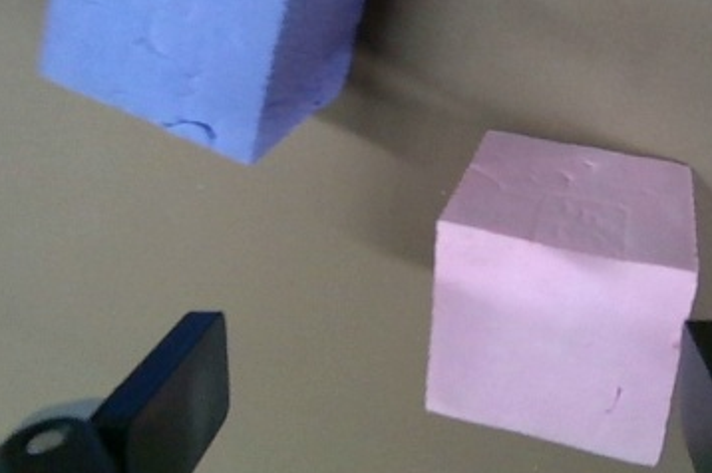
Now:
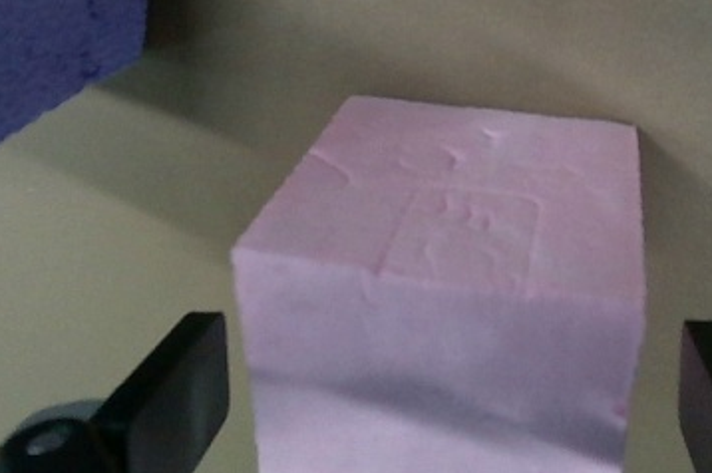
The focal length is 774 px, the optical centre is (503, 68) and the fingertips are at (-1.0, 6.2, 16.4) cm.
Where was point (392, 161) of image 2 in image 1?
[526, 176]
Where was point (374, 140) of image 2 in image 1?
[511, 161]
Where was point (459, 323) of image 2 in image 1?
[577, 278]
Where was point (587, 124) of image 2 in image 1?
[656, 162]
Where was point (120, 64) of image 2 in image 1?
[330, 97]
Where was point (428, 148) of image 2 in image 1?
[549, 170]
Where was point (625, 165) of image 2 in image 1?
[683, 191]
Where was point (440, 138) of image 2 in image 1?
[556, 164]
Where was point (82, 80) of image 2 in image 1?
[314, 106]
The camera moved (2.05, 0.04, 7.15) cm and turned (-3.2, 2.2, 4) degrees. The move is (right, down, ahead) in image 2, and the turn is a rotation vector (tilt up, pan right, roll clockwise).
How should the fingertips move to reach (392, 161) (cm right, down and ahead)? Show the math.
Match in image 1: (526, 176)
Lens distortion: small
With the camera's turn undone = (526, 176) rotated by (3.2, -2.2, -4) degrees = (502, 131)
Parallax in x = 502 - 392 = 110 px
Pixels from centre = 502 - 503 = -1 px
Depth = (focal length × move right - pixels from centre × move ahead) / parallax = (774 × 2.05 - (-1) × 7.15) / 110 = (1586.7 - (-7.15)) / 110 = 1593.85 / 110 = 14.5 cm
Right of the camera = (x - centre x) × depth / focal length = (392 - 503) × 14.5 / 774 = -2.1 cm
Down from the camera = (y - centre y) × depth / focal length = (161 - 68) × 14.5 / 774 = 1.7 cm
From the fingertips = (right, down, depth) - fingertips = (-2.1, 1.7, 14.5) - (-1.0, 6.2, 16.4) = (-1.1, -4.5, -1.9) cm
If I closed now, would that point be between the fingertips? no
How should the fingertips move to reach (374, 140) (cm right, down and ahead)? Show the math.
Match in image 1: (511, 161)
Lens distortion: small
With the camera's turn undone = (511, 161) rotated by (3.2, -2.2, -4) degrees = (486, 118)
Parallax in x = 486 - 374 = 112 px
Pixels from centre = 486 - 503 = -17 px
Depth = (focal length × move right - pixels from centre × move ahead) / parallax = (774 × 2.05 - (-17) × 7.15) / 112 = (1586.7 - (-121.55)) / 112 = 1708.25 / 112 = 15.3 cm
Right of the camera = (x - centre x) × depth / focal length = (374 - 503) × 15.3 / 774 = -2.6 cm
Down from the camera = (y - centre y) × depth / focal length = (140 - 68) × 15.3 / 774 = 1.4 cm
From the fingertips = (right, down, depth) - fingertips = (-2.6, 1.4, 15.3) - (-1.0, 6.2, 16.4) = (-1.6, -4.8, -1.1) cm
If I closed now, would that point be between the fingertips? no
